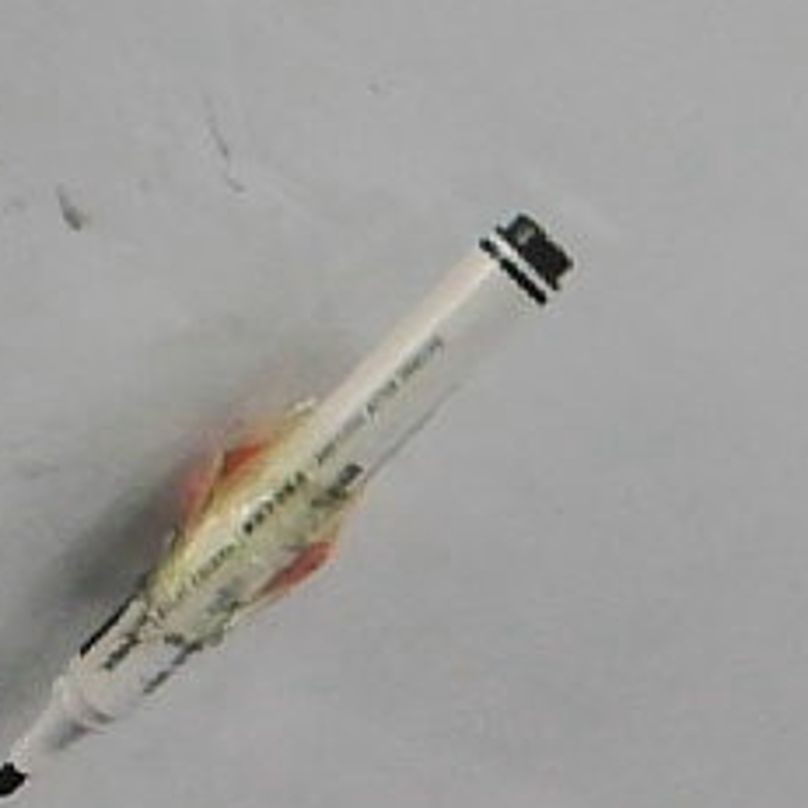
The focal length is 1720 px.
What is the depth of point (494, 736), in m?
0.345
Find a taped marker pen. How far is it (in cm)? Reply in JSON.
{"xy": [267, 501], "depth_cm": 28.5}
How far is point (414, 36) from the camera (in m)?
0.281
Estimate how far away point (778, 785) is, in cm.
37.0
